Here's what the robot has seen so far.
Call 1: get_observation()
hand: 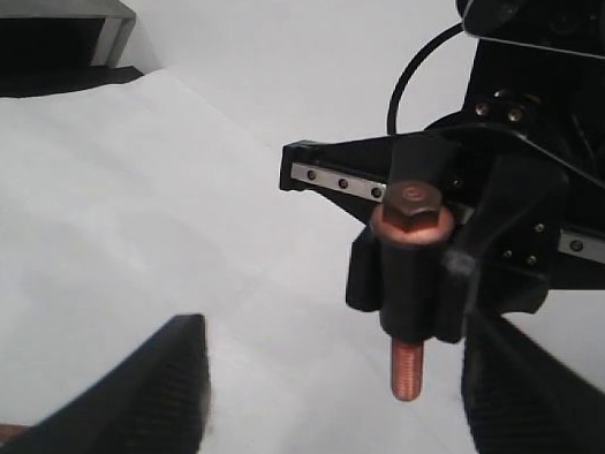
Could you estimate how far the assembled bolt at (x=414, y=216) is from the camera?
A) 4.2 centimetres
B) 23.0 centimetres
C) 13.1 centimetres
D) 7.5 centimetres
C
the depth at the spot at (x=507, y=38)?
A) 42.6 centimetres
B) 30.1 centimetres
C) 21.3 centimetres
C
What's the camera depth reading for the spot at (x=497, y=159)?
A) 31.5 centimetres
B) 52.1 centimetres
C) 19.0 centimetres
C
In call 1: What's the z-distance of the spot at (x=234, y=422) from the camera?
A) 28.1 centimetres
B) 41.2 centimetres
B
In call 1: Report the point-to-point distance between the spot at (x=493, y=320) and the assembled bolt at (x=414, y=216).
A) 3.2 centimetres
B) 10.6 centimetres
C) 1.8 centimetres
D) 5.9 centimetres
A
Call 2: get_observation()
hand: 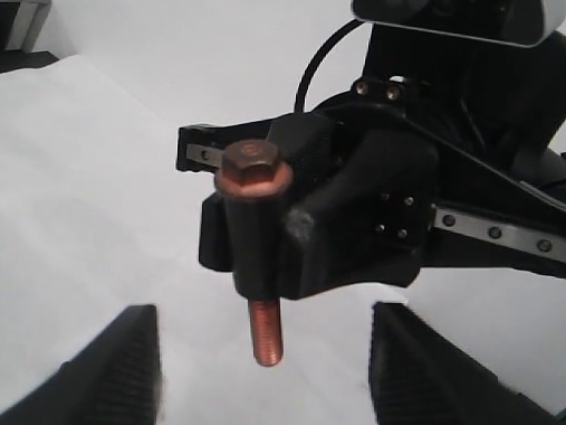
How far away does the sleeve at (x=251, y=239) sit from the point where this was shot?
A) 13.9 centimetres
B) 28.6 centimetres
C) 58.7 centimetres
A
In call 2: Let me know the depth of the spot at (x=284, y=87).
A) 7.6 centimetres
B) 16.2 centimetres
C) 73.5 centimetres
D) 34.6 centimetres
C
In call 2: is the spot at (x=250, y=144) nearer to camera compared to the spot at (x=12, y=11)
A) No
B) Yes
B
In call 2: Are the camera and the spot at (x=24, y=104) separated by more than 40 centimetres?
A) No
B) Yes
B
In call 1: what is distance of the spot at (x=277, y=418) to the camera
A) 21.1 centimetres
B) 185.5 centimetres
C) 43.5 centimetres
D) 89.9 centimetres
C
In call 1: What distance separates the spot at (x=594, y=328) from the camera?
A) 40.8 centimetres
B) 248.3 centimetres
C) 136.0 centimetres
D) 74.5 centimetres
D
